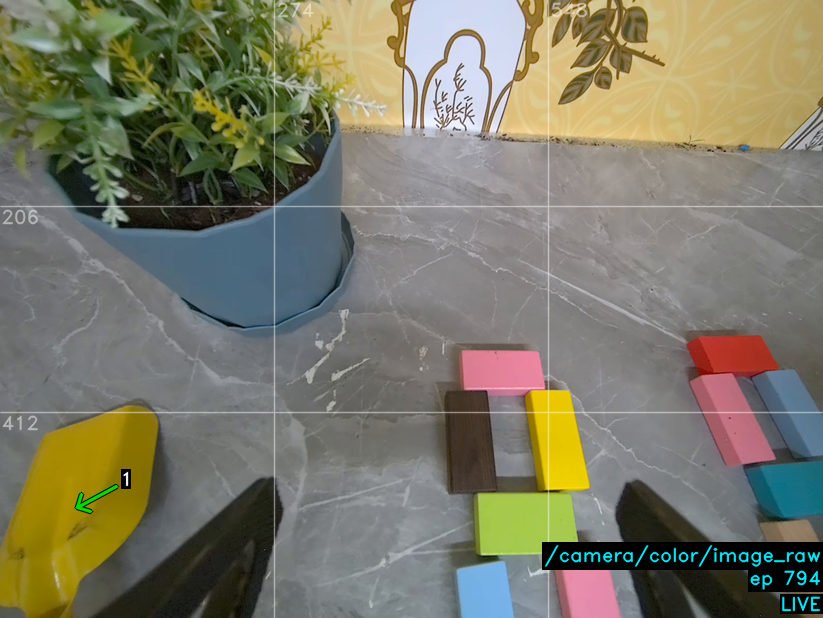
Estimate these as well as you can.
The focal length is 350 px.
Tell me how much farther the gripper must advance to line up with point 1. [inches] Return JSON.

{"answer_in": 2.1}

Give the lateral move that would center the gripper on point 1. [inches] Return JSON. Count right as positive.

{"right_in": -7.4}

